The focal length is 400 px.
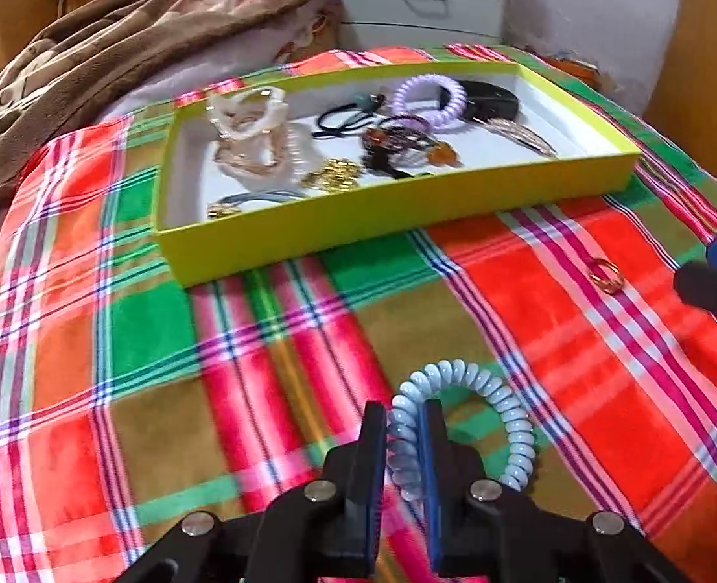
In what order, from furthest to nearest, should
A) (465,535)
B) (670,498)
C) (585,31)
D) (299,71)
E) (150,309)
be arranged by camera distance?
(585,31)
(299,71)
(150,309)
(670,498)
(465,535)

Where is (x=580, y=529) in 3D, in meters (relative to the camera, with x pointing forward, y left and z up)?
(0.061, -0.044, -0.048)

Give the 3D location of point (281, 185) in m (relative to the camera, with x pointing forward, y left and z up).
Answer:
(0.217, 0.044, 0.060)

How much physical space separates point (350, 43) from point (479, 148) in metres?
0.792

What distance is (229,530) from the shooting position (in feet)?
0.226

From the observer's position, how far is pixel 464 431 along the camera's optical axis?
0.131 metres

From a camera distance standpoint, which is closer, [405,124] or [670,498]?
[670,498]

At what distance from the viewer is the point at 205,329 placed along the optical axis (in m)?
0.161

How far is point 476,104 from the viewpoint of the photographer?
0.255 m

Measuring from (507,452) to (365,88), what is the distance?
261mm

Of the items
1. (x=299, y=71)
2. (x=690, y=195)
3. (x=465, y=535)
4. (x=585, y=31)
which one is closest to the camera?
(x=465, y=535)

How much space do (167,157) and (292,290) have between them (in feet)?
0.375

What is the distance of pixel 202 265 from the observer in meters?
0.168

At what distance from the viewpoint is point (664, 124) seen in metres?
0.948

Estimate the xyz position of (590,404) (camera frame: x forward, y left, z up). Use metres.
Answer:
(0.133, -0.091, -0.044)

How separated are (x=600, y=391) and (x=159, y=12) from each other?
47.23 inches

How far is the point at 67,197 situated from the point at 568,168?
1.076ft

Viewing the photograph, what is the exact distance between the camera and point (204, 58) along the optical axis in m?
0.505

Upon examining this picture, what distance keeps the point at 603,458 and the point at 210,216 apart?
0.201 meters

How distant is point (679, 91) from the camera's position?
0.833 m

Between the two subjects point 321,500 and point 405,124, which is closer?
point 321,500

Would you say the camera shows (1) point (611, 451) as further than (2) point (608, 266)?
No

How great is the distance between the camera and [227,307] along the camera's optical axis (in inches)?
6.65
